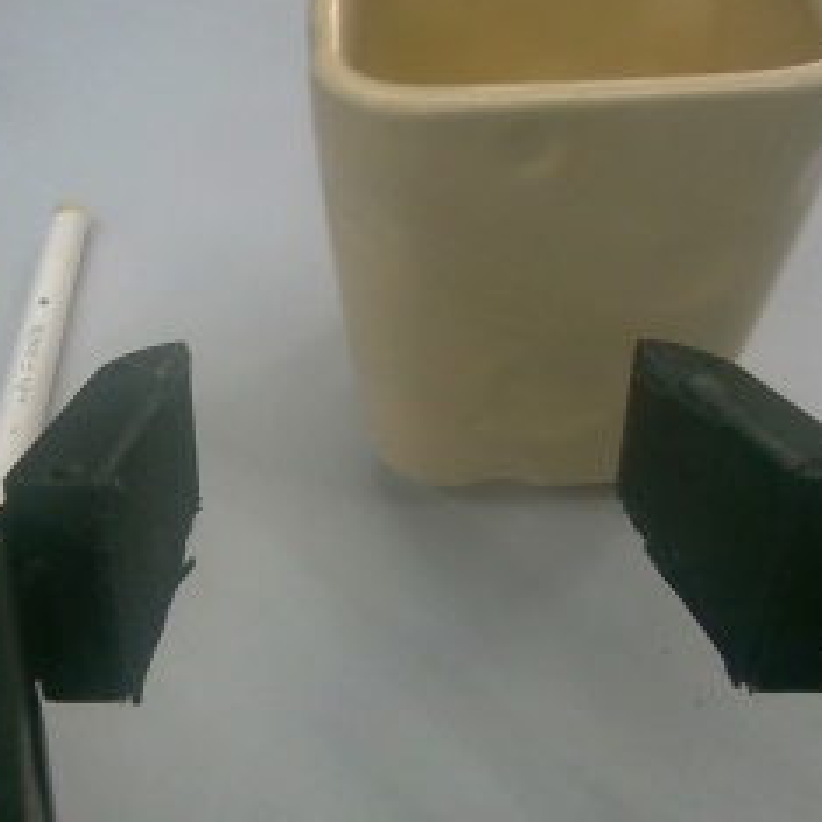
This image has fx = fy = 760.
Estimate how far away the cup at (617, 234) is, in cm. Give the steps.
Actual size ≈ 7.6 cm
Edges: (330, 234), (795, 234)
Size in the image = 795 − 330 = 465 px
Distance from the camera = focal length × actual size ÷ size in the image = 760 × 7.6 ÷ 465 = 12.4 cm
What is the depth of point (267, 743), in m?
0.159
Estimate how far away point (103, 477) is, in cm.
7.0
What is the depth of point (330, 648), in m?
0.169
